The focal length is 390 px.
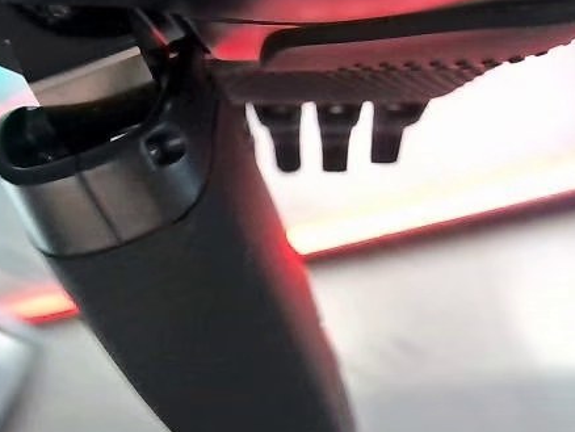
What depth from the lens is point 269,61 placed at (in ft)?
0.225

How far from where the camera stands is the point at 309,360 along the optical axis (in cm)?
7.8

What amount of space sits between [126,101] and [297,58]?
2.8cm

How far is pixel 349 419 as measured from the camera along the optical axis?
0.089 metres

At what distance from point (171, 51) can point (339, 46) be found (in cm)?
2.7

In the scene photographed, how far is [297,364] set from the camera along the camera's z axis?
3.02 inches

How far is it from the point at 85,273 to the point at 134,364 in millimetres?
19

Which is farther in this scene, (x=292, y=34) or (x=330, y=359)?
(x=330, y=359)

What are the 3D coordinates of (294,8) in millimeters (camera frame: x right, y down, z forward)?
(1, -28, 53)

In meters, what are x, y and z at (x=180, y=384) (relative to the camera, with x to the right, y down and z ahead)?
(-0.019, 0.031, 0.073)

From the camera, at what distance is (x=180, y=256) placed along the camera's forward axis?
0.064m

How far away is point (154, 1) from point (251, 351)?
57mm

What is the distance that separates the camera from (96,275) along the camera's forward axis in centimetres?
6.4

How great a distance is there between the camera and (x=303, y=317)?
0.259 ft

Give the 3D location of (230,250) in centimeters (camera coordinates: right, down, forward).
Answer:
(-1.0, 0.6, 6.7)

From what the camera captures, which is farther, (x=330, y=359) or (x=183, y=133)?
(x=330, y=359)

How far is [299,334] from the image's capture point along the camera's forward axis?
7.7 cm

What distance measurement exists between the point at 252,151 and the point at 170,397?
49 mm

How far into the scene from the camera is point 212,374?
0.240 feet
